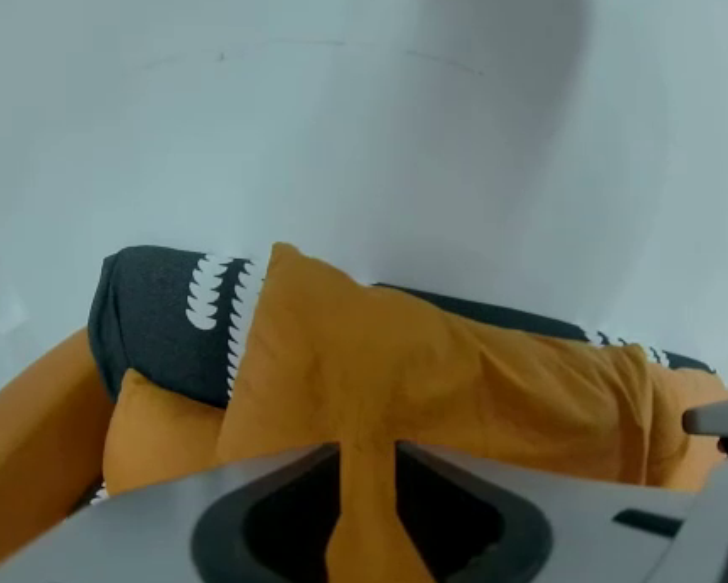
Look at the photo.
**Question:** Need depth of point column 340, row 267 from the camera. No need to be exact. Answer in a sentence.
**Answer:** It's 314 mm away.

**Question:** Point column 323, row 227 is how far from the camera? No need to be exact. Tell me briefly.
**Answer:** Depth: 298 mm.

**Question:** Can you estimate how far point column 340, row 267 is from point column 566, row 124? No need to be exact. Tell me briefly.
**Answer:** roughly 336 mm

**Question:** How long would a straight line from point column 522, row 264 to point column 186, row 152 be? No need to be exact. Answer in a sentence.
**Answer:** It's about 449 mm.

